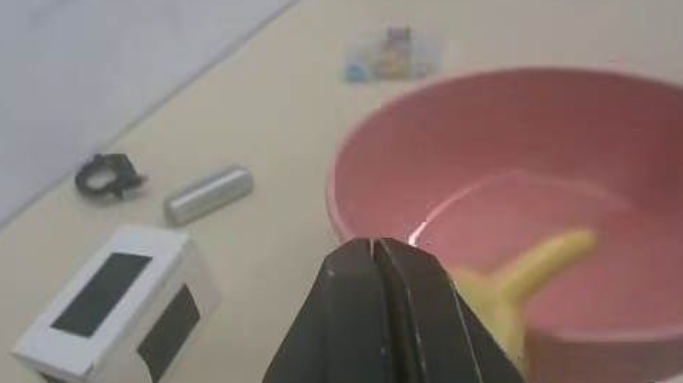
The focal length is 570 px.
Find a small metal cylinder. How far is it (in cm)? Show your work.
Location: (228, 185)
Edge pixels: (166, 215), (251, 174)
Apparent size = √((251 - 166)² + (215 - 174)²) = 94 px
Actual size ≈ 7.5 cm
Distance from the camera = focal length · actual size / apparent size = 570 · 7.5 / 94 = 45.5 cm
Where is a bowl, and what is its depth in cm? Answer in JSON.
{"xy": [479, 165], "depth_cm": 26.0}
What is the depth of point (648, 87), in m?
0.22
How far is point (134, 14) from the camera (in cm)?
59.8
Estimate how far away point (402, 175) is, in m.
0.25
